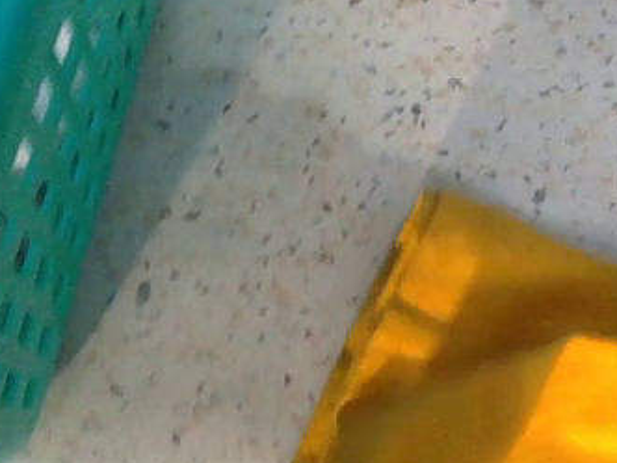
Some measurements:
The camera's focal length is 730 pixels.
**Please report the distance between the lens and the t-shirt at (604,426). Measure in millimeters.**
Approx. 140 millimeters

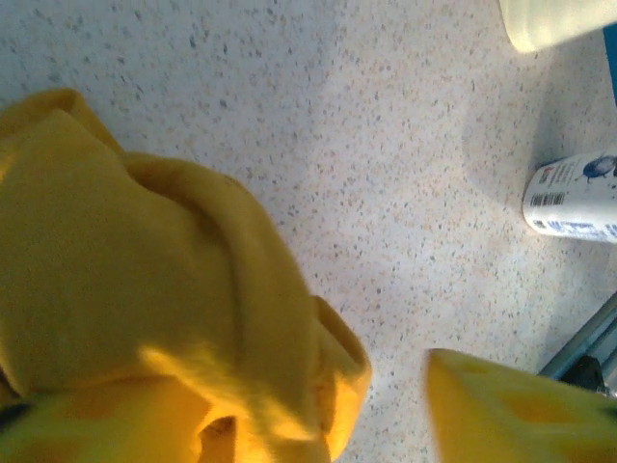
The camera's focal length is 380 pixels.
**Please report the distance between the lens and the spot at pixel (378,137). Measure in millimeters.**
Approx. 235 millimeters

